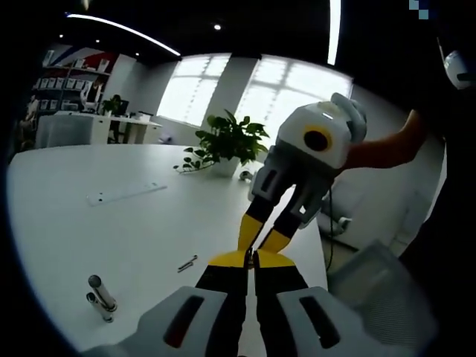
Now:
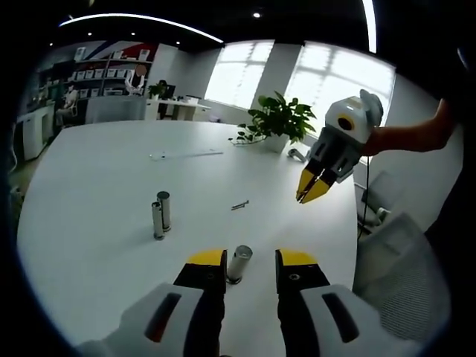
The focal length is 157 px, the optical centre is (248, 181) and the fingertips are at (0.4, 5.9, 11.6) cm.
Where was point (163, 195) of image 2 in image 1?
[95, 281]
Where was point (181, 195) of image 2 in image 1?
[122, 254]
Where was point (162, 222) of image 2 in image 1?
[104, 305]
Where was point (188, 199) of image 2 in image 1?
[129, 260]
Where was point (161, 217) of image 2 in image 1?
[102, 301]
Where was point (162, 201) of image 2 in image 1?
[97, 290]
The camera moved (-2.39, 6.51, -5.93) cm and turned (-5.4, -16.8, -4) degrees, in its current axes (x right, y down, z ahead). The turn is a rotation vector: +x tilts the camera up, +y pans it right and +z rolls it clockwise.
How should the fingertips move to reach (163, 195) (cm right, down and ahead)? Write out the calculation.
In image 1: (95, 281)
Lens distortion: too large to triangulate
Depth ≈ 19.6 cm
Right of the camera ≈ -12.0 cm
Down from the camera ≈ 1.9 cm
From the fingertips = (right, down, depth) - fingertips = (-12.0, 1.9, 19.6) - (0.4, 5.9, 11.6) = (-12.4, -4.0, 8.0) cm
Between the fingers? no
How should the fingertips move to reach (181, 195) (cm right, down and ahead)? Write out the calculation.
In image 1: (122, 254)
Lens distortion: too large to triangulate
Depth ≈ 31.0 cm
Right of the camera ≈ -14.1 cm
Down from the camera ≈ 2.9 cm
From the fingertips = (right, down, depth) - fingertips = (-14.1, 2.9, 31.0) - (0.4, 5.9, 11.6) = (-14.5, -3.0, 19.4) cm
Between the fingers? no
